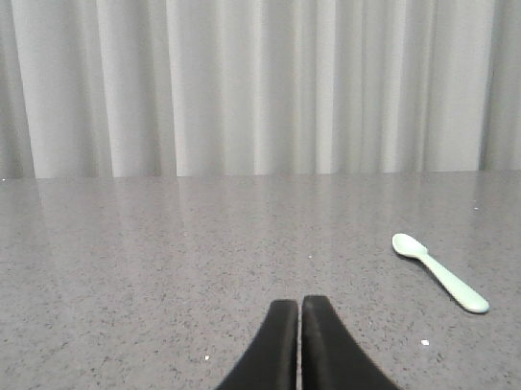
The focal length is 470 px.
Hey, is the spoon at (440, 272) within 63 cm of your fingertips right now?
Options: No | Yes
Yes
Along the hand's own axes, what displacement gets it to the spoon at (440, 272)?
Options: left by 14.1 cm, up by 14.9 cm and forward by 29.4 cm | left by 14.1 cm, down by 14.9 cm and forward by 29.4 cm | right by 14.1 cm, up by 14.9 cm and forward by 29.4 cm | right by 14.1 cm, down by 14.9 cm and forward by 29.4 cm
right by 14.1 cm, down by 14.9 cm and forward by 29.4 cm
